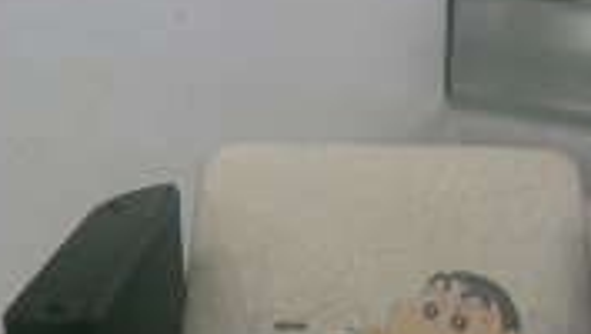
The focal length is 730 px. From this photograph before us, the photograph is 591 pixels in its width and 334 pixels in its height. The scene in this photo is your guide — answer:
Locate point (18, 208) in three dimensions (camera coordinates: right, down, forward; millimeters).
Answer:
(-65, 10, 176)

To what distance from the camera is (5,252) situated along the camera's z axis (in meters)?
0.17

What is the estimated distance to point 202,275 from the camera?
0.303 ft

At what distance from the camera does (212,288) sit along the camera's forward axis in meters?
0.09

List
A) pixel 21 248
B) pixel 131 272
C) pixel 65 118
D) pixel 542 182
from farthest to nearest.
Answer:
pixel 65 118 > pixel 21 248 > pixel 542 182 > pixel 131 272

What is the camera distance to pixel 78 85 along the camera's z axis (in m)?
0.20

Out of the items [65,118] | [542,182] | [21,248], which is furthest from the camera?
[65,118]

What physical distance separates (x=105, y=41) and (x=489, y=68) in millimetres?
104

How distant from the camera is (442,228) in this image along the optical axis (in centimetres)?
9.3

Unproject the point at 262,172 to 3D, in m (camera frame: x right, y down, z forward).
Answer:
(-0.004, 0.001, 0.099)

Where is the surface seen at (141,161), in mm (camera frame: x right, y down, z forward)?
(-37, -1, 180)

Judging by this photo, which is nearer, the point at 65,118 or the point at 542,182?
the point at 542,182

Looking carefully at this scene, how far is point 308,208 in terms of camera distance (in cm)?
9.6

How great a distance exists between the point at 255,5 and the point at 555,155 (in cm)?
12.8

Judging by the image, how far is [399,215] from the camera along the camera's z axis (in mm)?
95

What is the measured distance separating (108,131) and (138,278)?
0.381 ft

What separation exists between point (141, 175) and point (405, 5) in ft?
0.28

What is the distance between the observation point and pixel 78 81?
19.9cm

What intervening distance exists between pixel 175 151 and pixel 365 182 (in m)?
0.09

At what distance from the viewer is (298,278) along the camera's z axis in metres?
0.09

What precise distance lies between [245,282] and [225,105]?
0.336 feet

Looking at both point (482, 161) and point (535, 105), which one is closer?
point (482, 161)

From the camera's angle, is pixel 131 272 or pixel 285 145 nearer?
pixel 131 272
